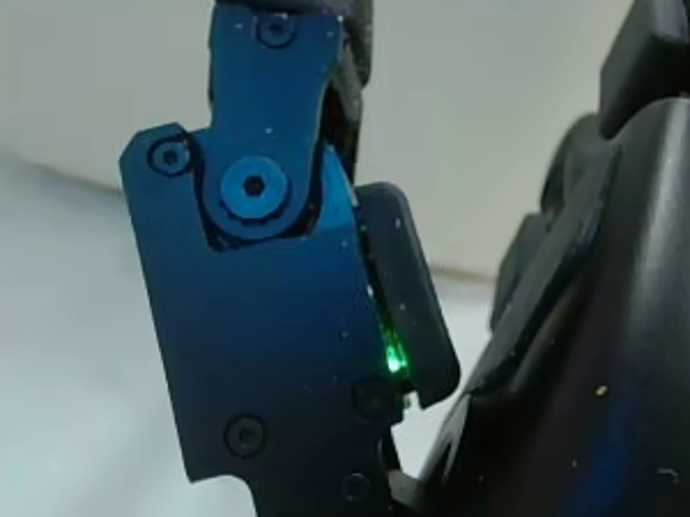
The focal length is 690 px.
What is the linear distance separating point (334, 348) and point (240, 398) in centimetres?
1.0

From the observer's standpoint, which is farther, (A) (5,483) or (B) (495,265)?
(B) (495,265)

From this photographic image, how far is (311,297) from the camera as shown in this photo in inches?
2.74

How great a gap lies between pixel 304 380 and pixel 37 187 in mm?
220

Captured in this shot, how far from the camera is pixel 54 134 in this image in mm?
246

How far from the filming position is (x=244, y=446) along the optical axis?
70 millimetres

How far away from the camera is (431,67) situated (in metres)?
0.21

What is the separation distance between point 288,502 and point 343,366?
0.01 meters

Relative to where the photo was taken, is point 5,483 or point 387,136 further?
point 387,136

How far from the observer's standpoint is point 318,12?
0.239ft

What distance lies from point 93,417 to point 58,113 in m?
0.10

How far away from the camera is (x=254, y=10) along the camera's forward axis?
0.07 metres

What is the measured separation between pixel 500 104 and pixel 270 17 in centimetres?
15.3

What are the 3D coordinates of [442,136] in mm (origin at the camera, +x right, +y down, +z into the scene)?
(32, -39, 221)

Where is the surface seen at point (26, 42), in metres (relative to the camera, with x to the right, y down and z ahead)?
(-0.097, -0.066, 0.227)

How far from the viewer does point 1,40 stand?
22.8 centimetres

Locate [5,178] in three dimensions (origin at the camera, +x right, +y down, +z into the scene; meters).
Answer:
(-0.117, -0.028, 0.259)

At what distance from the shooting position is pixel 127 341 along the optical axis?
0.22 m

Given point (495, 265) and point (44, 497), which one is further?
point (495, 265)

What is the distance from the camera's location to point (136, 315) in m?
0.23

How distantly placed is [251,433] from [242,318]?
0.01 meters
